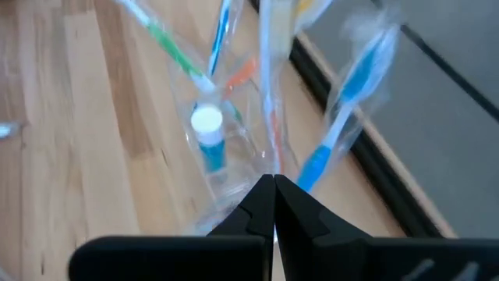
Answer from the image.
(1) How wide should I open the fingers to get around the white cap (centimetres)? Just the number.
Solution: 2
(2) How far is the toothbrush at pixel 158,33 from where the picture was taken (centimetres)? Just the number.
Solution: 21
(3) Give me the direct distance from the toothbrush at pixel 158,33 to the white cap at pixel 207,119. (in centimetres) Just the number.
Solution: 9
